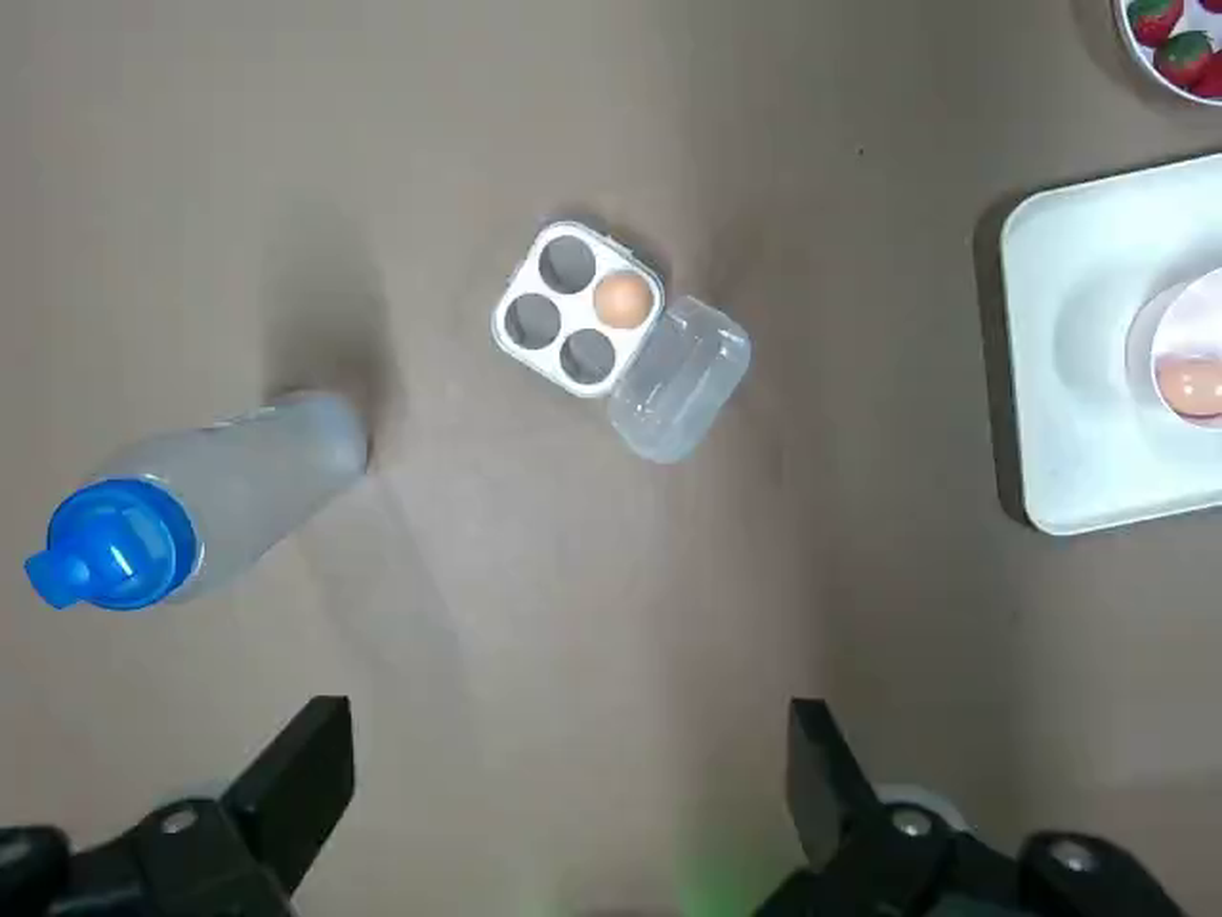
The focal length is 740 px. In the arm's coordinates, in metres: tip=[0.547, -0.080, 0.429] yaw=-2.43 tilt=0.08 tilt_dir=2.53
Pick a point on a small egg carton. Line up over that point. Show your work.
Small egg carton: pixel (548, 325)
Going straight down, the gripper lands at: (602, 423)
Error right in the image ≈ -0.038 m
Error up in the image ≈ 0.075 m
Image right, in the arm's axes = (cos(yaw), sin(yaw)) = (cos(-2.43), sin(-2.43)) = (-0.757, -0.653)
Image up, in the arm's axes = (-sin(yaw), cos(yaw)) = (0.653, -0.757)
Move = error right * image right + error up * image up = -0.038 * (-0.757, -0.653) + 0.075 * (0.653, -0.757) = (0.078, -0.032) m
New position = tip + move = (0.547, -0.080) + (0.078, -0.032) = (0.625, -0.112) m
Length of the move = sqrt(0.078^2 + (-0.032)^2) = 0.084 m
Already lined up (within 0.02 m)? 0.084 >= 0.02, so no
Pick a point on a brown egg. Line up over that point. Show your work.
Brown egg: pixel (621, 295)
Going straight down, the gripper lands at: (602, 423)
Error right in the image ≈ 0.014 m
Error up in the image ≈ 0.096 m
Image right, in the arm's axes = (cos(yaw), sin(yaw)) = (cos(-2.43), sin(-2.43)) = (-0.757, -0.653)
Image up, in the arm's axes = (-sin(yaw), cos(yaw)) = (0.653, -0.757)
Move = error right * image right + error up * image up = 0.014 * (-0.757, -0.653) + 0.096 * (0.653, -0.757) = (0.052, -0.082) m
New position = tip + move = (0.547, -0.080) + (0.052, -0.082) = (0.599, -0.162) m
Length of the move = sqrt(0.052^2 + (-0.082)^2) = 0.097 m
Already lined up (within 0.02 m)? 0.097 >= 0.02, so no
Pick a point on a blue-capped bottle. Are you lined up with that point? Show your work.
Blue-capped bottle: pixel (184, 507)
Going straight down, the gripper lands at: (602, 423)
Error right in the image ≈ -0.199 m
Error up in the image ≈ -0.007 m
Image right, in the arm's axes = (cos(yaw), sin(yaw)) = (cos(-2.43), sin(-2.43)) = (-0.757, -0.653)
Image up, in the arm's axes = (-sin(yaw), cos(yaw)) = (0.653, -0.757)
Move = error right * image right + error up * image up = -0.199 * (-0.757, -0.653) + (-0.007) * (0.653, -0.757) = (0.146, 0.135) m
New position = tip + move = (0.547, -0.080) + (0.146, 0.135) = (0.693, 0.055) m
Length of the move = sqrt(0.146^2 + 0.135^2) = 0.199 m
Lined up (within 0.02 m)? 0.199 >= 0.02, so no
